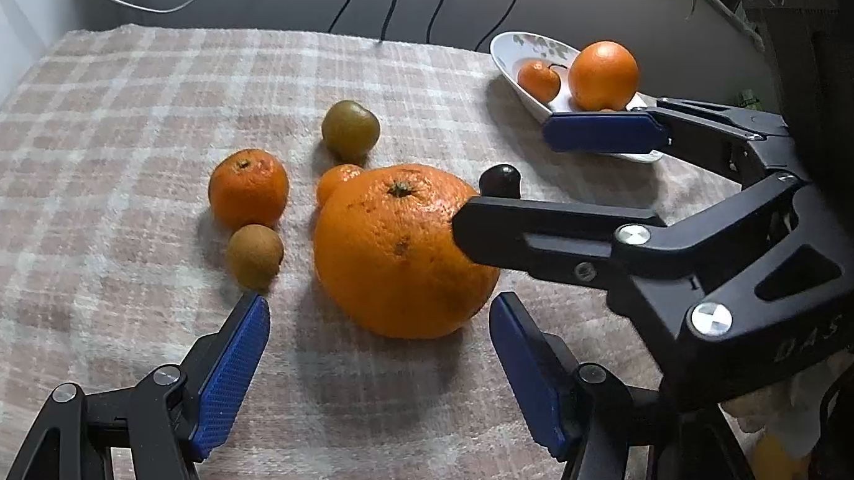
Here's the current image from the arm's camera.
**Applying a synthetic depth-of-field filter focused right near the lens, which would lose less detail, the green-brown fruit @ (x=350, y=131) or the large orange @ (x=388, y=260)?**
the large orange

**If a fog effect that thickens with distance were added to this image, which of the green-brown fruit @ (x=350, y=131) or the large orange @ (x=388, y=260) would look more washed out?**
the green-brown fruit

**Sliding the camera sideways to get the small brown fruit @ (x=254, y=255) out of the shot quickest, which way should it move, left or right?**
right

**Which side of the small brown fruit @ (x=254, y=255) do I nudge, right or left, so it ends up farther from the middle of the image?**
right

